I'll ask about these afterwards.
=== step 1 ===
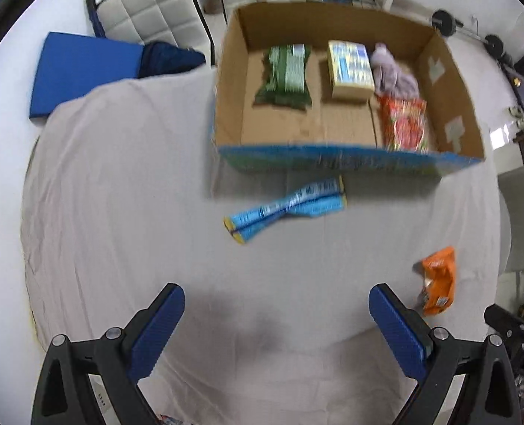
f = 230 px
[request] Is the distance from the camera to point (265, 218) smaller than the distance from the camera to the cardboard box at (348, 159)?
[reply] no
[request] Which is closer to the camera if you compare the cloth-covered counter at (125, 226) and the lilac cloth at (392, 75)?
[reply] The lilac cloth is closer to the camera.
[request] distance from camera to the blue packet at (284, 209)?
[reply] That's 0.300m.
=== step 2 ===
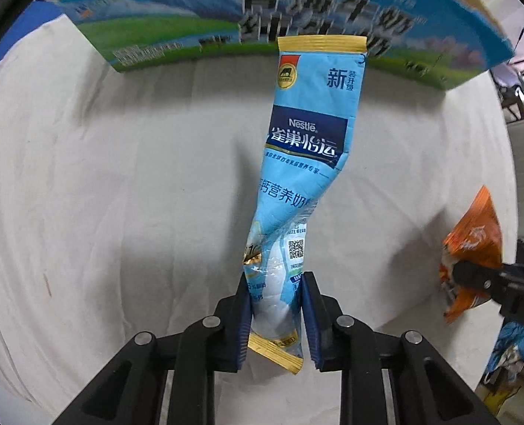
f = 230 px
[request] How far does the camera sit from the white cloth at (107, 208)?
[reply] Estimated at 0.148m.
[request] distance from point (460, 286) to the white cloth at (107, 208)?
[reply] About 0.271m.
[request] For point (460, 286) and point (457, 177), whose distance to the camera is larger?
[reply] Point (457, 177) is further.
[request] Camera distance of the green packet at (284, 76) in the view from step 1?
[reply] I'd estimate 0.283m.
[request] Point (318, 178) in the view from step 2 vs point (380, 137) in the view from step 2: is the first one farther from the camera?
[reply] no
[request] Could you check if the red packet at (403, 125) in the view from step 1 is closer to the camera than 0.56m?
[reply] yes
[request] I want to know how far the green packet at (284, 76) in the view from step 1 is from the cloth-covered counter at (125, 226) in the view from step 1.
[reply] That's roughly 0.346m.
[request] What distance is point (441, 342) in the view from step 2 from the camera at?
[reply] Its depth is about 0.161m.
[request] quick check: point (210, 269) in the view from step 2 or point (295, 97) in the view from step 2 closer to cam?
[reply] The nearer one is point (295, 97) in the view from step 2.
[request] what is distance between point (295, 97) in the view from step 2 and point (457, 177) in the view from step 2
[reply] I get 0.202m.
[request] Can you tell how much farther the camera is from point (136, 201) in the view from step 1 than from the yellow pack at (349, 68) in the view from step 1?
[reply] Around 0.072m deeper.
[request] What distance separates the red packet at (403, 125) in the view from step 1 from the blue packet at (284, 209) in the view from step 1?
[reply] roughly 0.215m
